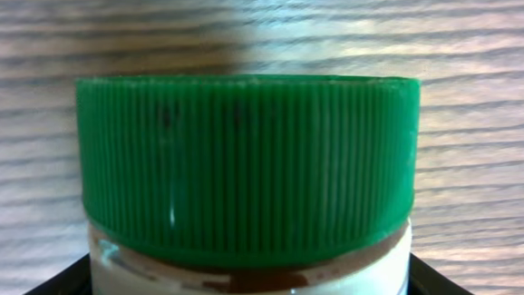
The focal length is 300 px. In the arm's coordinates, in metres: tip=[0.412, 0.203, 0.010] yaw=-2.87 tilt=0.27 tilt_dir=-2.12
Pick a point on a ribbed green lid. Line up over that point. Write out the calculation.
Ribbed green lid: at (189, 160)
Going straight down, the gripper lands at: (246, 217)
Gap right in the picture ≈ -0.018 m
Gap up in the picture ≈ 0.039 m
Picture right, in the arm's axes = (cos(yaw), sin(yaw)) = (cos(-2.87), sin(-2.87)) = (-0.963, -0.268)
Picture up, in the arm's axes = (-sin(yaw), cos(yaw)) = (0.268, -0.963)
Move = gap right * picture right + gap up * picture up = -0.018 * (-0.963, -0.268) + 0.039 * (0.268, -0.963) = (0.028, -0.033) m
New position = tip + move = (0.412, 0.203) + (0.028, -0.033) = (0.440, 0.170) m
Length of the move = sqrt(0.028^2 + (-0.033)^2) = 0.043 m
Lined up before the move (within 0.02 m)? 0.043 >= 0.02, so no
